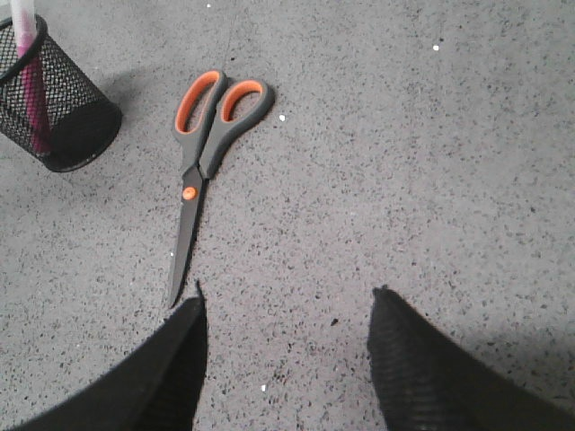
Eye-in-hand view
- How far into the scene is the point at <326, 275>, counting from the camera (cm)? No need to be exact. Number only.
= 25
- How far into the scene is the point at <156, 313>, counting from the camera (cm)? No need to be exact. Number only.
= 27
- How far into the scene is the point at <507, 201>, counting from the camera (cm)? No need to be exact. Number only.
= 24
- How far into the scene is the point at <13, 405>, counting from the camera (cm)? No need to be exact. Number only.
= 27
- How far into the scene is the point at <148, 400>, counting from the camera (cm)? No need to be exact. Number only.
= 7
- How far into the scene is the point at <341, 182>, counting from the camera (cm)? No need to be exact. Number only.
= 28
